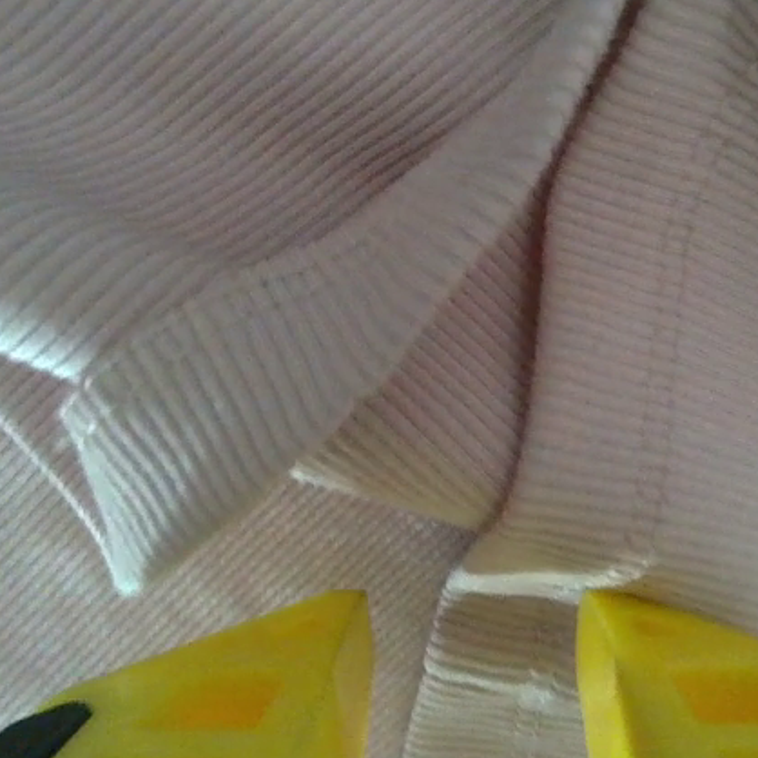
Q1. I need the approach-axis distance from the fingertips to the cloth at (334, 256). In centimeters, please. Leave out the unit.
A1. 0.8

